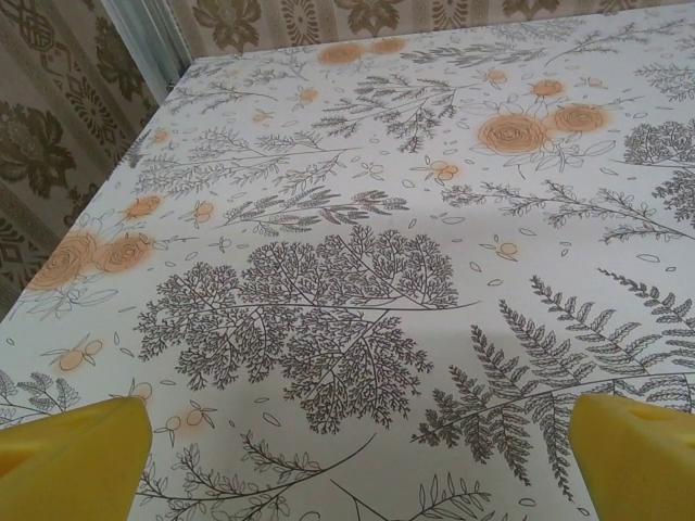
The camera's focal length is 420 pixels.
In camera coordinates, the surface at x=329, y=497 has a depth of 14.7 cm.
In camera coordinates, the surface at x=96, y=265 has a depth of 24.3 cm.
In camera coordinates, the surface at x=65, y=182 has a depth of 34.0 cm.
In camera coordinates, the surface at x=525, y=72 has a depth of 30.0 cm.
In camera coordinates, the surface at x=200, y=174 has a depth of 28.4 cm.
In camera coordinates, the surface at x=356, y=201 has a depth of 24.2 cm.
